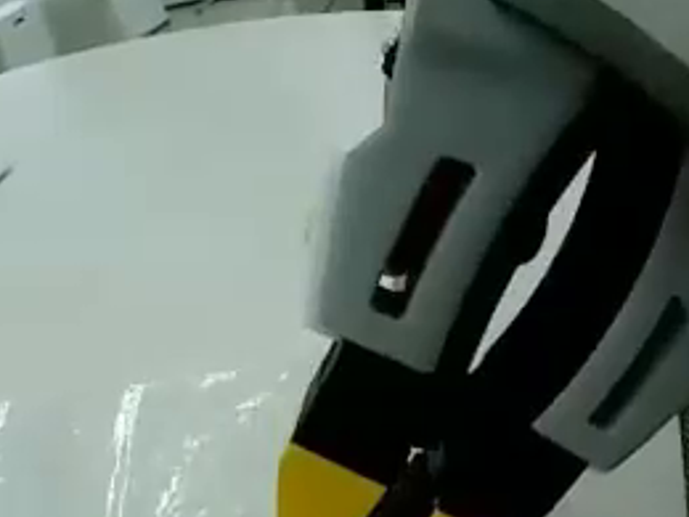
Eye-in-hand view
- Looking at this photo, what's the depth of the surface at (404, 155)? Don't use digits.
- nine centimetres
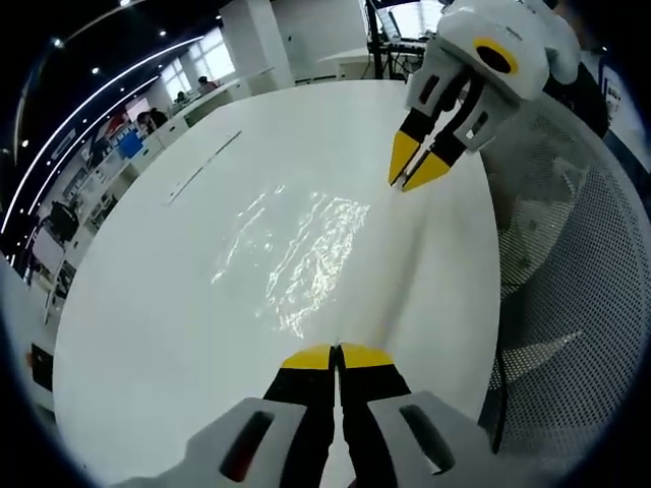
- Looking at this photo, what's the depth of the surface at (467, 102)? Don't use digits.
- twelve centimetres
